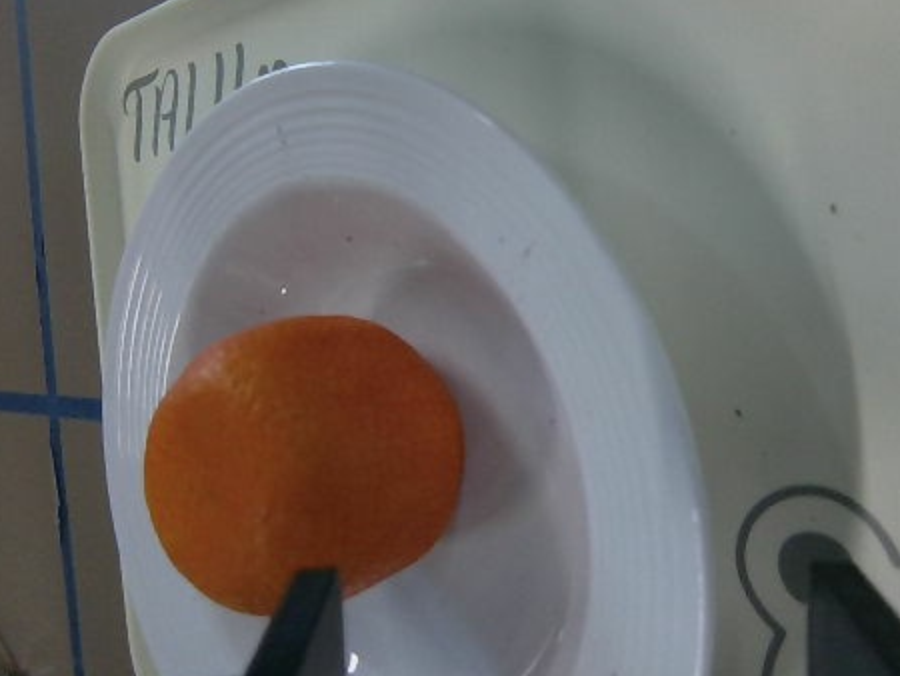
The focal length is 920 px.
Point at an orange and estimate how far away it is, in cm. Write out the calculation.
Pixel: (305, 445)
Opposite edges: (147, 495), (461, 424)
Apparent span = √((461 - 147)² + (495 - 424)²) = 322 px
Actual span ≈ 8.0 cm
Distance = focal length × actual span / apparent span = 920 × 8.0 / 322 = 22.9 cm
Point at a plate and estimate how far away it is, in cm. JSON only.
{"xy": [345, 187], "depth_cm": 23.6}
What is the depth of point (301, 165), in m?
0.243
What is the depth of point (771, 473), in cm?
20.5
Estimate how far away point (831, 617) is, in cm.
13.9
